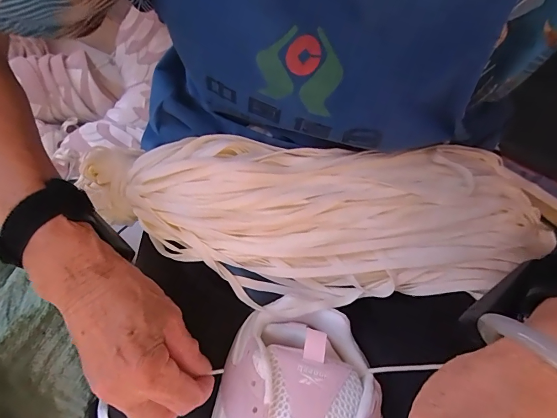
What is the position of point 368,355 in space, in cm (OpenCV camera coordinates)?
(7.3, 11.9, 30.3)

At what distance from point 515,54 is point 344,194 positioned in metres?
0.147

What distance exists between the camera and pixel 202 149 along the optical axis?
0.310m

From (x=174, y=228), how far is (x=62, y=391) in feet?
0.881

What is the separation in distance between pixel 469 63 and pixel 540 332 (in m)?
0.161

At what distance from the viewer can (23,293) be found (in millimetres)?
423

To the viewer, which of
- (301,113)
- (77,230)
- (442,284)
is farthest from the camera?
(442,284)

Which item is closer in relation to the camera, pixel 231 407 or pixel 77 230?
pixel 77 230

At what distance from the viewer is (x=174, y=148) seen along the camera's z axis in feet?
1.020

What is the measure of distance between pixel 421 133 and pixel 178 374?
0.857 feet

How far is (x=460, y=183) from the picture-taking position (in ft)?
1.068

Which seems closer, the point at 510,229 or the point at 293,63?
the point at 293,63

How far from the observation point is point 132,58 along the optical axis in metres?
0.792

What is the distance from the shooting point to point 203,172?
30.0cm

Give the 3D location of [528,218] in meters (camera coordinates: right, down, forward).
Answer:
(0.217, 0.008, 0.336)

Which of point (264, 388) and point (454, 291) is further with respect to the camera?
point (454, 291)

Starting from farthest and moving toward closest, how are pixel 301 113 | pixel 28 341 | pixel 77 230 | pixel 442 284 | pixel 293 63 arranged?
pixel 28 341 → pixel 442 284 → pixel 301 113 → pixel 293 63 → pixel 77 230

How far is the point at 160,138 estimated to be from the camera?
390 mm

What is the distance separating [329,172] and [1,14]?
0.868 feet

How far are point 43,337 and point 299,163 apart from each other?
1.166 ft

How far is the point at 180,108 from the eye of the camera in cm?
37.7

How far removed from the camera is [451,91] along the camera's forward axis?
10.46 inches

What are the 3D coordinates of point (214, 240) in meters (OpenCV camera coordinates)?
(-0.056, 0.027, 0.310)
